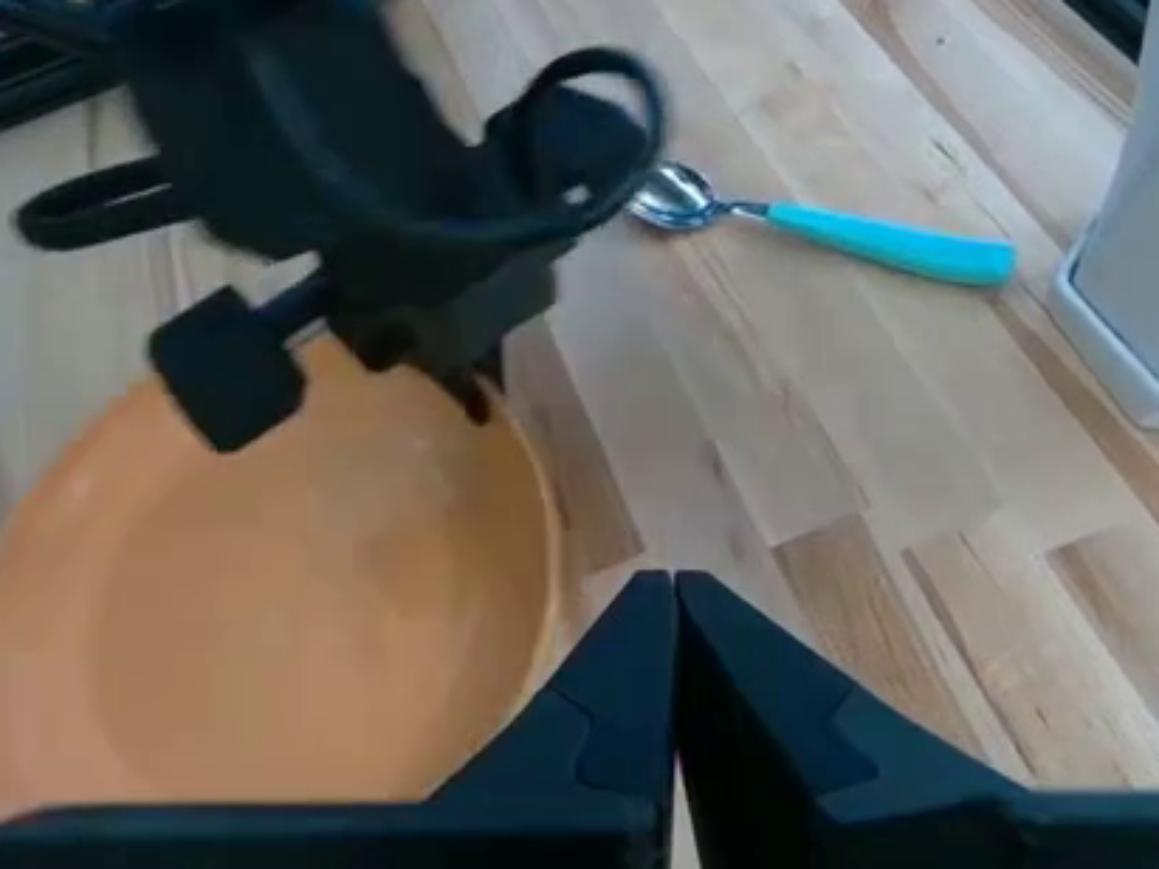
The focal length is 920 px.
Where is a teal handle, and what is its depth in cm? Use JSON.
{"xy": [951, 258], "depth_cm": 40.6}
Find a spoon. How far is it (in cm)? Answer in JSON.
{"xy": [675, 201], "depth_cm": 45.9}
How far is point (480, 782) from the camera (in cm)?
6.0
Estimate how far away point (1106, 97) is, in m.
0.451
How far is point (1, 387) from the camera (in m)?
0.486
